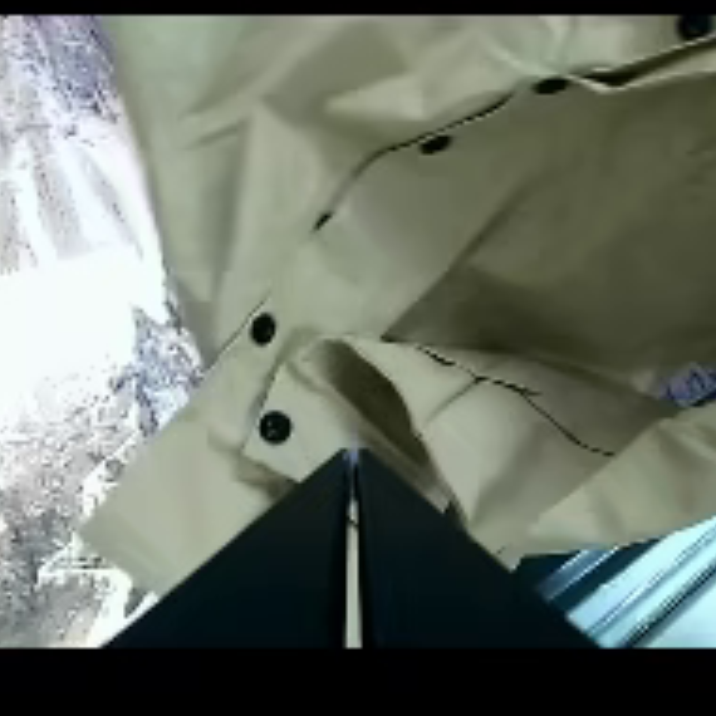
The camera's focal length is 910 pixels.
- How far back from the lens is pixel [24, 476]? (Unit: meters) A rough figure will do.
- 0.41 m
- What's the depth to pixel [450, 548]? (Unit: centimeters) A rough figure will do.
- 14 cm
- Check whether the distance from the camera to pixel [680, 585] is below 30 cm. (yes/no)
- No
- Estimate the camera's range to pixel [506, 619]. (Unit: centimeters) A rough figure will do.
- 12 cm
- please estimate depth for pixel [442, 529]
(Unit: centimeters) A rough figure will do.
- 14 cm
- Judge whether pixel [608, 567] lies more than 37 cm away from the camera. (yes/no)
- Yes
